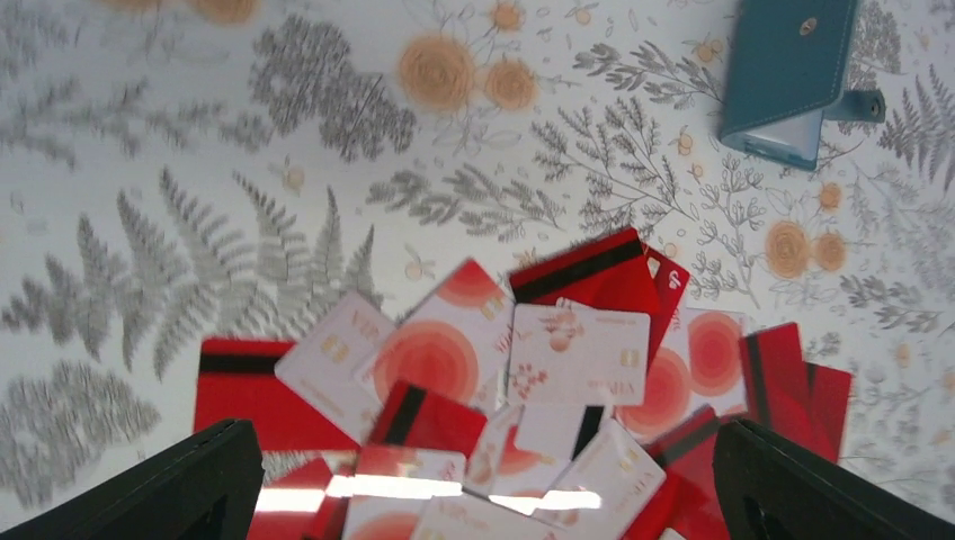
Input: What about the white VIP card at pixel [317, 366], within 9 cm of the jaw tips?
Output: no
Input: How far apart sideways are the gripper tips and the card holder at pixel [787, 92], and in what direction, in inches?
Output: right by 6.8
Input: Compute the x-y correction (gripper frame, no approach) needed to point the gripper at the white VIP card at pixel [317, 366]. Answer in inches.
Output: left by 3.2, down by 2.7
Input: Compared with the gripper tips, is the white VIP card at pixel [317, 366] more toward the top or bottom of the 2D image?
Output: top
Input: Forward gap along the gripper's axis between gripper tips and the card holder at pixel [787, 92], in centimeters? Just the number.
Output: 22.5
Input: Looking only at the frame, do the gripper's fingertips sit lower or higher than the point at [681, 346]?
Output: lower
